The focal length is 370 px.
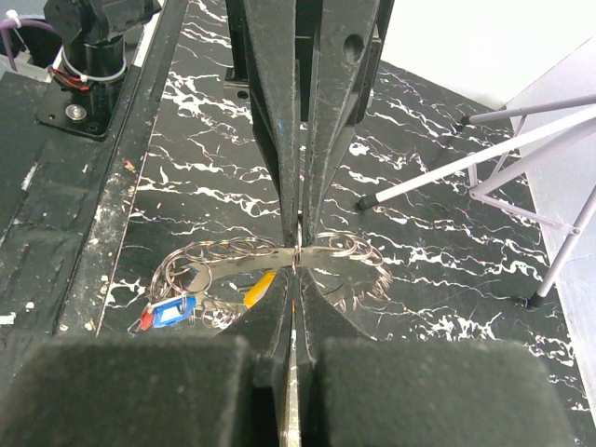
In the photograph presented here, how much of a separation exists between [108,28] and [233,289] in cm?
28.5

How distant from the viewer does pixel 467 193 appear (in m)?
0.643

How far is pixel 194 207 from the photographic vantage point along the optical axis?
0.423 m

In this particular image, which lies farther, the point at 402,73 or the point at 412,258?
the point at 402,73

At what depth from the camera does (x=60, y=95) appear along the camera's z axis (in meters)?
0.405

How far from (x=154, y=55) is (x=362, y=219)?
36.2cm

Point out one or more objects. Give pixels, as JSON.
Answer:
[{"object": "yellow-headed key", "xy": [261, 287]}, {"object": "blue-headed key", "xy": [173, 312]}, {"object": "keyring", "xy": [233, 253]}]

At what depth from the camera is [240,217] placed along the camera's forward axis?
1.452ft

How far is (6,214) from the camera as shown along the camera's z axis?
0.342 meters

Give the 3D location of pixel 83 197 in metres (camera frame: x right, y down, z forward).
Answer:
(-0.227, -0.031, 0.381)

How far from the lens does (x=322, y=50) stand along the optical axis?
13.4cm

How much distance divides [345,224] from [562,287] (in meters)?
0.441

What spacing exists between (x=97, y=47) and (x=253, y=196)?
23.1cm

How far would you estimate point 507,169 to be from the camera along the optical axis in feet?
1.766

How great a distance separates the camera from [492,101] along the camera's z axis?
32.92 inches

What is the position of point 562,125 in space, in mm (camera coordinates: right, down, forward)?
(307, -118, 418)

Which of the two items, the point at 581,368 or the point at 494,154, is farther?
the point at 581,368

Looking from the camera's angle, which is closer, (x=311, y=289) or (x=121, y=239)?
(x=311, y=289)
